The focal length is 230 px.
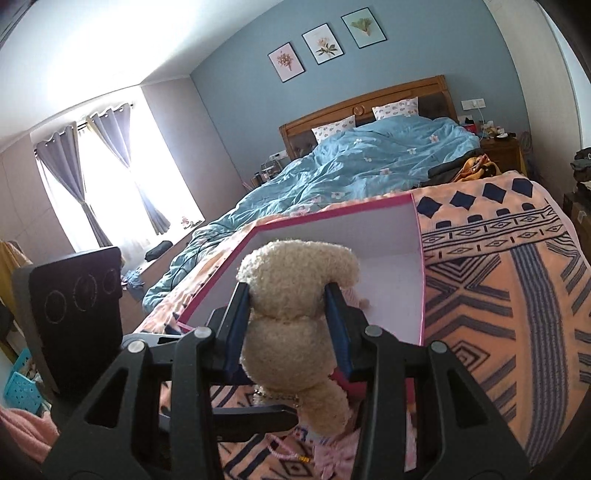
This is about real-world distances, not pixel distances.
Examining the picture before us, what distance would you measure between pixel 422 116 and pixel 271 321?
205.6cm

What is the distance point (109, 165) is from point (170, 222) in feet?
3.254

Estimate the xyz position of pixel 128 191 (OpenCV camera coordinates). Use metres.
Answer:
(-1.692, -0.442, 1.979)

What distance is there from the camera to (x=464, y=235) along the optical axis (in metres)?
0.288

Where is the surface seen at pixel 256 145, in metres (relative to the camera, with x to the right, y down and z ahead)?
(-0.357, -1.042, 2.551)

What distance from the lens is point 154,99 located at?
202.5 cm

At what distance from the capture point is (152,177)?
218.1 cm

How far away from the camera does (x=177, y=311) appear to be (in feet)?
1.606

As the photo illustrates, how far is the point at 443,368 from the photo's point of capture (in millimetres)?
53

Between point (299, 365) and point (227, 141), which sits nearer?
point (299, 365)

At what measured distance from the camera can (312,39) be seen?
156.3cm

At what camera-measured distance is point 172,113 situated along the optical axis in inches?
87.25

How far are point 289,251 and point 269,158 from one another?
259.3 centimetres

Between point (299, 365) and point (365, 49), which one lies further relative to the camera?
point (365, 49)

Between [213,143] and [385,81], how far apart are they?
7.011 feet

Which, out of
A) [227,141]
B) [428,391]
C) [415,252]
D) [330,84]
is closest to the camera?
[428,391]

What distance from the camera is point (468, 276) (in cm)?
22.9

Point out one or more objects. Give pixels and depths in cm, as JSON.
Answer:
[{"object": "pink box", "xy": [333, 213], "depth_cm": 34.4}, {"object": "blue duvet", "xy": [369, 166], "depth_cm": 113.9}]
